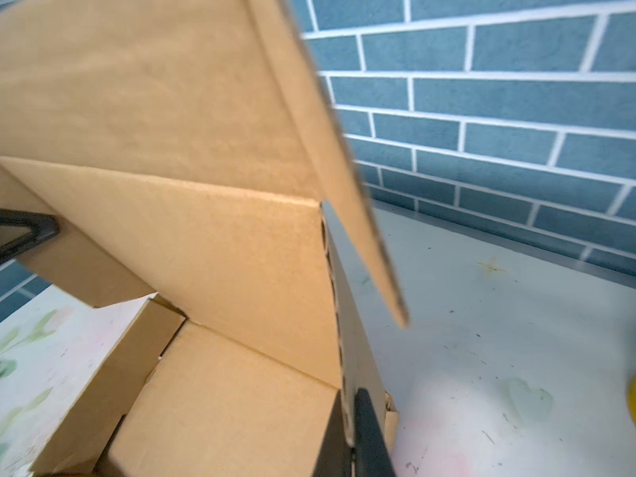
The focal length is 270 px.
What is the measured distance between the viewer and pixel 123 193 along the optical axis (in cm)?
13.6

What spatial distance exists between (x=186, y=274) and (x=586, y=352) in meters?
0.354

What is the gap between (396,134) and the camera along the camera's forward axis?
0.360 metres

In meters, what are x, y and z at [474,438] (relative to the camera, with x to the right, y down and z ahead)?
(0.132, 0.158, 0.206)

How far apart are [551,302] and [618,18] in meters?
0.227

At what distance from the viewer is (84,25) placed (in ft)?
0.230

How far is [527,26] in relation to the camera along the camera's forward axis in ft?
0.678

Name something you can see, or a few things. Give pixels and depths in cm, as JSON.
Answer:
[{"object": "lid", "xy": [147, 82], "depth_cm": 7.3}]

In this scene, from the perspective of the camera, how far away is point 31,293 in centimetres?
59.8

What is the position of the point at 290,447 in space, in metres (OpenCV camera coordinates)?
(-0.023, 0.173, 0.236)

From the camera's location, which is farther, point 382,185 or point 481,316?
point 382,185

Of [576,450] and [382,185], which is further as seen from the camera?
[382,185]

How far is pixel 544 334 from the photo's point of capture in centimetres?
23.8

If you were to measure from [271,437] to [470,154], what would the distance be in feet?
1.153

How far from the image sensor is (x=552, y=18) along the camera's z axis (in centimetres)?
19.4

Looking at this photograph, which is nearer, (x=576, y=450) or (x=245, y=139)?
(x=245, y=139)

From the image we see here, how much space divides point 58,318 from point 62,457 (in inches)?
11.73

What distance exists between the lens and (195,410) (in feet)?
0.941
